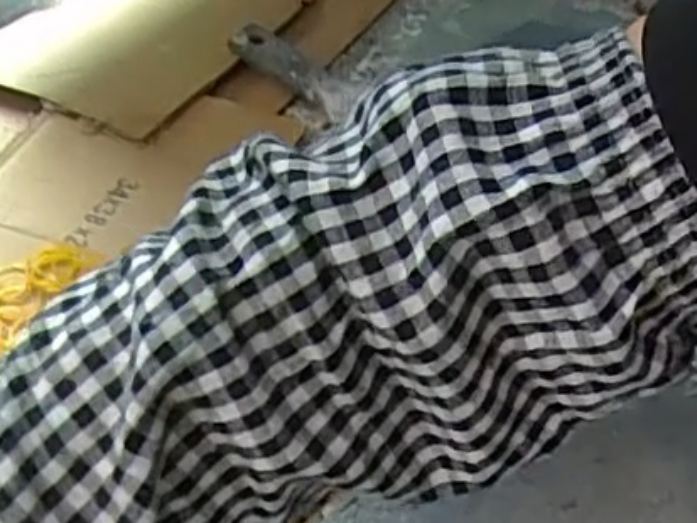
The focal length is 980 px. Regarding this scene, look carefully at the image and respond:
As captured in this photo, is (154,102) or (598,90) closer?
(598,90)

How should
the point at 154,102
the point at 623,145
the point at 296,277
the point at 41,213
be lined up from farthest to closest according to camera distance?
1. the point at 154,102
2. the point at 41,213
3. the point at 296,277
4. the point at 623,145

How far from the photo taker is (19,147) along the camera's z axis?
632 mm

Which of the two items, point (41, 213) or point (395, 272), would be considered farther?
point (41, 213)

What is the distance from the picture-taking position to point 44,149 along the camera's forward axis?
0.639 m

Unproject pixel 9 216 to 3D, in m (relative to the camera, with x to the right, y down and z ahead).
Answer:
(-0.207, -0.027, 0.601)

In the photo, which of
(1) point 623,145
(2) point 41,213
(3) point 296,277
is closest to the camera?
(1) point 623,145

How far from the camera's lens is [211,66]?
722 mm

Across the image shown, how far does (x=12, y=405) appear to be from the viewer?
0.273m

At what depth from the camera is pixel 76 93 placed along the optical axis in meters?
0.663

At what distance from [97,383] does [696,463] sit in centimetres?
34.0

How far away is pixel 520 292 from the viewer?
25.9 centimetres

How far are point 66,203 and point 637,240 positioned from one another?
0.442 meters

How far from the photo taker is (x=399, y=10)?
798mm

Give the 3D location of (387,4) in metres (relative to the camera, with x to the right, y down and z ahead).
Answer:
(0.032, -0.214, 0.813)

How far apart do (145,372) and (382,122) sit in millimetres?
93

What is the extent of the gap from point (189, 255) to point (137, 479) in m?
0.062

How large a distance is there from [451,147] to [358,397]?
8.2cm

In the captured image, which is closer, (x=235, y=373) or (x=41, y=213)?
(x=235, y=373)

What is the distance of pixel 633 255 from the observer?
0.252 meters

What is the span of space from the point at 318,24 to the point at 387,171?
0.529 meters

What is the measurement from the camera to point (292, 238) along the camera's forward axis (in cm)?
27.3

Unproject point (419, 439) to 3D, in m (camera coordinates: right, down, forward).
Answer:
(0.022, 0.056, 0.308)
